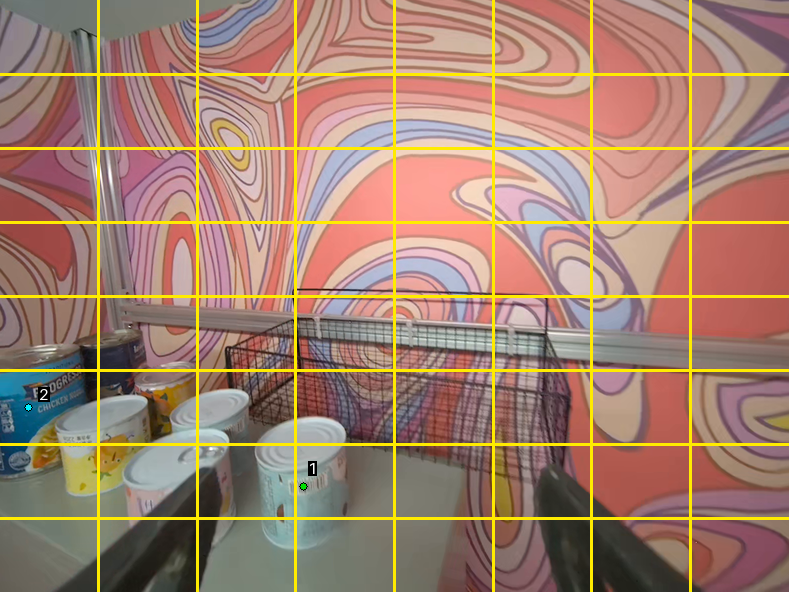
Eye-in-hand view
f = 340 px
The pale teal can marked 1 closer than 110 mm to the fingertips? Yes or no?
No

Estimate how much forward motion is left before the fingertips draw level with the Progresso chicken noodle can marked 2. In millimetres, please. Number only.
201

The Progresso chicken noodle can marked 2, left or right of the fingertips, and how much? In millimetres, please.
356 left

